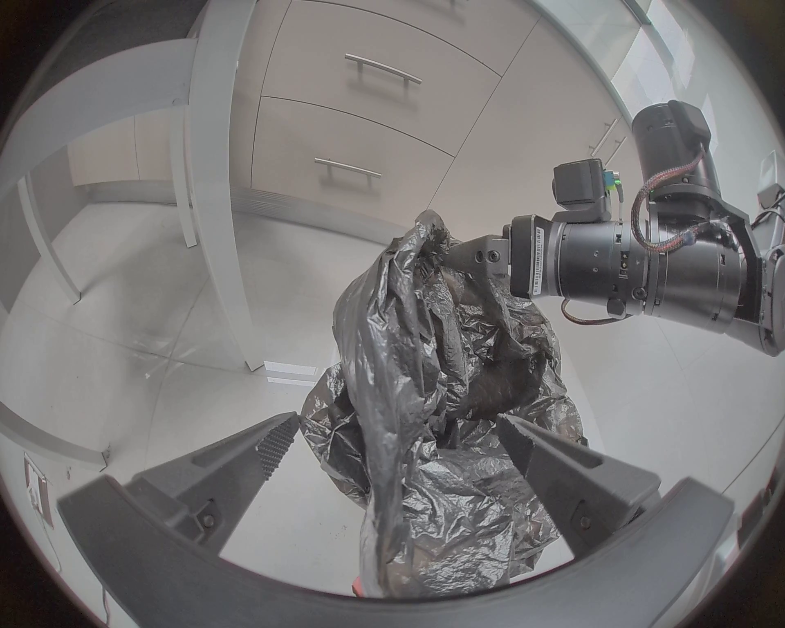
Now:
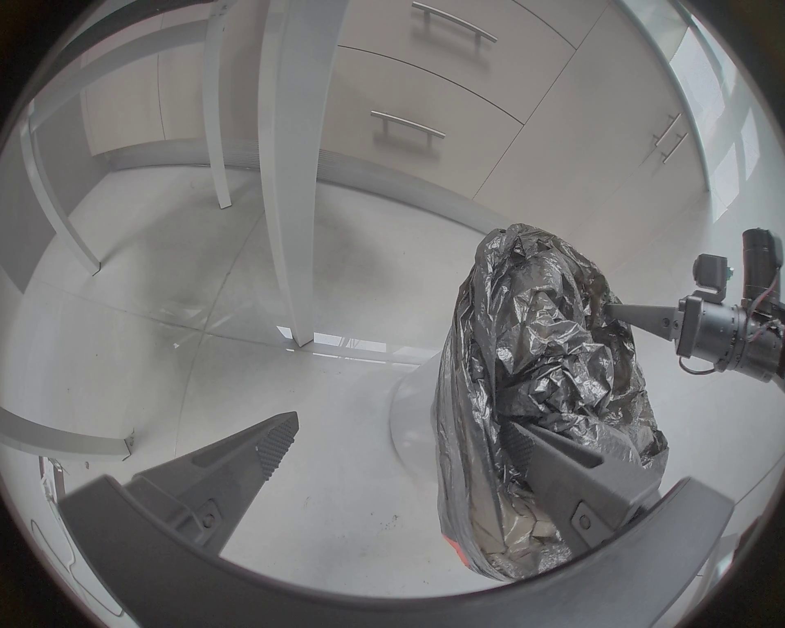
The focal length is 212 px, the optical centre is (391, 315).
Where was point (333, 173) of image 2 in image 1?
[288, 213]
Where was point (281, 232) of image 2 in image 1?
[218, 279]
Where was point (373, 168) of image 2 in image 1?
[322, 208]
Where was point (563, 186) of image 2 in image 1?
[499, 209]
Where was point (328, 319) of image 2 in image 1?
[277, 347]
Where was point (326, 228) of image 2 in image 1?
[279, 264]
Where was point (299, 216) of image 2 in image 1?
[229, 267]
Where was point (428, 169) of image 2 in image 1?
[370, 206]
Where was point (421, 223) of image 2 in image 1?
[369, 254]
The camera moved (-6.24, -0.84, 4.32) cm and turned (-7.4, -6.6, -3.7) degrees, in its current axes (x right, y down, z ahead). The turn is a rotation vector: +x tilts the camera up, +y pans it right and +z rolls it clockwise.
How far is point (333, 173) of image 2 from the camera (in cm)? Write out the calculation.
Match in image 1: (288, 213)
Lens distortion: too large to triangulate
Depth by eye ≈ 49.0 cm
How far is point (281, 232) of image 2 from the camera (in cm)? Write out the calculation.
Match in image 1: (218, 279)
Lens distortion: too large to triangulate
Depth by eye ≈ 12.2 cm
